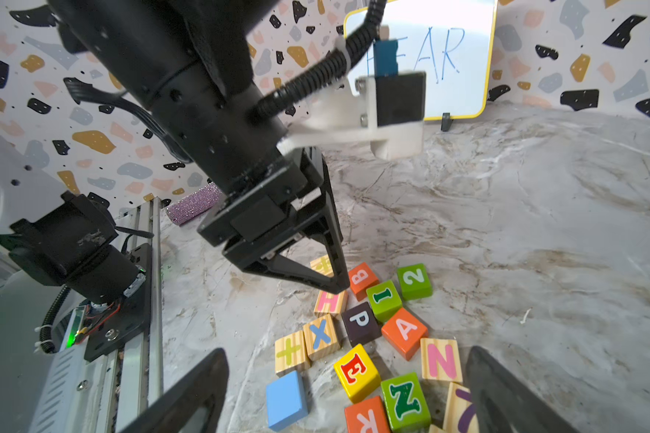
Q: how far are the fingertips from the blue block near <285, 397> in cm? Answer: I'd put it at 14.9 centimetres.
